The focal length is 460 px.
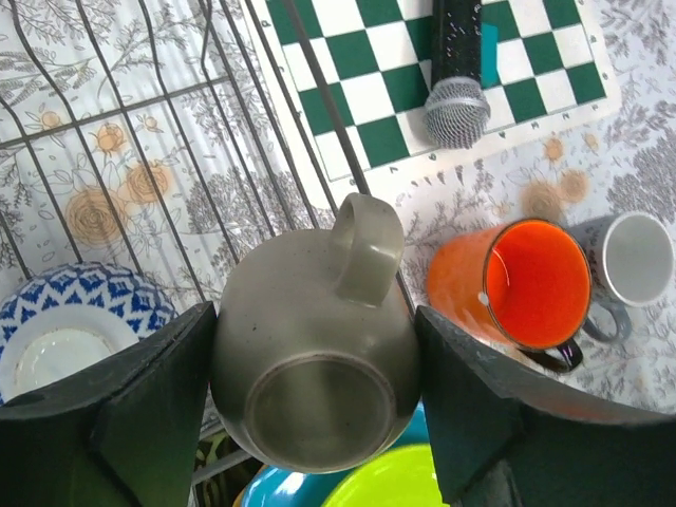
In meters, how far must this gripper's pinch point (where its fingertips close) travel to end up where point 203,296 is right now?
0.194

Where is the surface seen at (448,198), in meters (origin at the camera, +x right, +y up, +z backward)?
(0.093, 0.047, -0.387)

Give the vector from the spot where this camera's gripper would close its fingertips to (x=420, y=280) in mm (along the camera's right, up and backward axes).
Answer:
(75, -2, -226)

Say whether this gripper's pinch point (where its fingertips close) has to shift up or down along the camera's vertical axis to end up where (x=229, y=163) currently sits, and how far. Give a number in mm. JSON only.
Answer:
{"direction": "up", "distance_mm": 87}

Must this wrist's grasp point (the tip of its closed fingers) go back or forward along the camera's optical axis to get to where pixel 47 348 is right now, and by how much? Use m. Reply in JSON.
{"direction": "forward", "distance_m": 0.070}

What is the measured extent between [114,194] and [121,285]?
84mm

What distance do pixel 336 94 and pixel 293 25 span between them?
0.205 feet

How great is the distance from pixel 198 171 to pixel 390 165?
151 millimetres

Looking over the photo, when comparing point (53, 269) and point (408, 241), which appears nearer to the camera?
point (53, 269)

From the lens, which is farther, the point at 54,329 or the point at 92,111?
the point at 92,111

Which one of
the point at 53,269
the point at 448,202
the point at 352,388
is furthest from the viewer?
the point at 448,202

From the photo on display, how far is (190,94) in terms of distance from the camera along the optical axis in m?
0.328

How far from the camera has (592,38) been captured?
0.446m

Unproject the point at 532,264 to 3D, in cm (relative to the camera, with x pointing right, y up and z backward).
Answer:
(15.1, -0.9, -35.7)

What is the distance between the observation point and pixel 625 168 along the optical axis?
449 mm

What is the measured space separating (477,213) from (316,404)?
0.316 metres

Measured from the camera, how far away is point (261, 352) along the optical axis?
0.113 metres

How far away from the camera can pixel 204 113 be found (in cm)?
33.1

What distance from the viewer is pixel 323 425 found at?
4.61 inches

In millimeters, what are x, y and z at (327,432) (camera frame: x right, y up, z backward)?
(-3, -47, -118)

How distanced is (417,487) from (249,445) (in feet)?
0.672

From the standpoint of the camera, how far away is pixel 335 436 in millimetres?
119

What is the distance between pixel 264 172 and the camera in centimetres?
34.1

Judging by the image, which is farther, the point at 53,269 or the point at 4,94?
the point at 4,94

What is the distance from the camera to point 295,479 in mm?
262

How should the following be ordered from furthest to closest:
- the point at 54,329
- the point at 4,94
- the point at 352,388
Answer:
the point at 4,94 → the point at 54,329 → the point at 352,388

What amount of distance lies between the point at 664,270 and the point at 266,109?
12.58 inches
